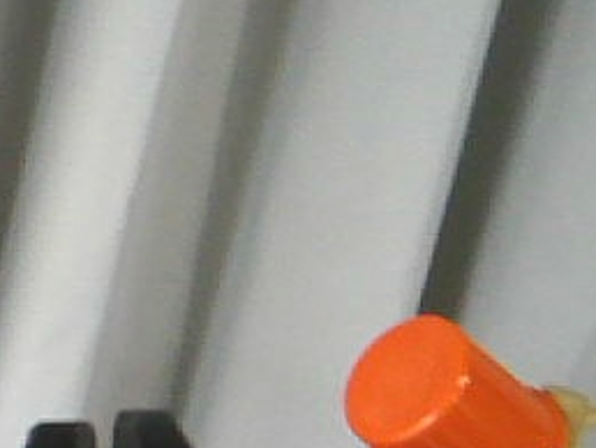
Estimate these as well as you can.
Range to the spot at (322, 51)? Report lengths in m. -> 0.622 m
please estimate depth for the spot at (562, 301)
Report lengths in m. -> 0.702 m
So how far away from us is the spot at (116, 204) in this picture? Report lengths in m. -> 0.585 m
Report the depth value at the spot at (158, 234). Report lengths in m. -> 0.627 m
